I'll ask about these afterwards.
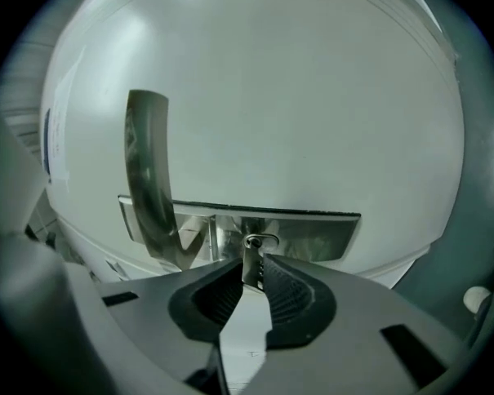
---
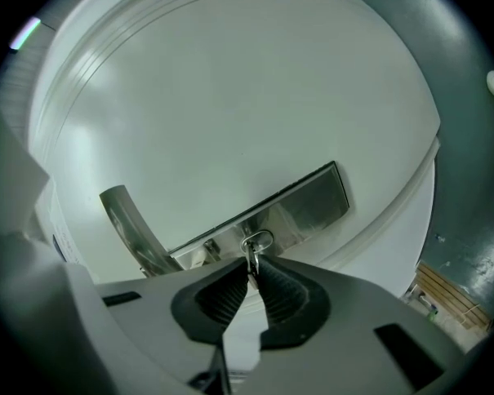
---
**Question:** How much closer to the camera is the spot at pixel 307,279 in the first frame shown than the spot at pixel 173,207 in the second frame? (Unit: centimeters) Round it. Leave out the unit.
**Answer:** 9

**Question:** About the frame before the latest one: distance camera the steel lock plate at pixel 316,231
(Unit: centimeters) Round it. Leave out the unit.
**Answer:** 14

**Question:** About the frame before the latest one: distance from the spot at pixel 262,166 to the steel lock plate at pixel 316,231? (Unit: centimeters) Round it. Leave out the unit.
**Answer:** 11

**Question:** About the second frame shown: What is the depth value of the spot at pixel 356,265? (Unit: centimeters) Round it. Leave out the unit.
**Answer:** 25

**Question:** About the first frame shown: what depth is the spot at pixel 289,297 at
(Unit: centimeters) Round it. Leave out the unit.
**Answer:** 7

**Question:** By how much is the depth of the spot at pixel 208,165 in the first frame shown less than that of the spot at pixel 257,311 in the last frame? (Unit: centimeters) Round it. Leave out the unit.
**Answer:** 10

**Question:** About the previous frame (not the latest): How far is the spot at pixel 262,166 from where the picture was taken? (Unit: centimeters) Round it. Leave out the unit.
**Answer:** 12

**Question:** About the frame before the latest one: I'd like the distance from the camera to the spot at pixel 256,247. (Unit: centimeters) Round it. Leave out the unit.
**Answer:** 15

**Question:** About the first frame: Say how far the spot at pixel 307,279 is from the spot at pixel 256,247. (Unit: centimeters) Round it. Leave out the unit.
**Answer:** 9

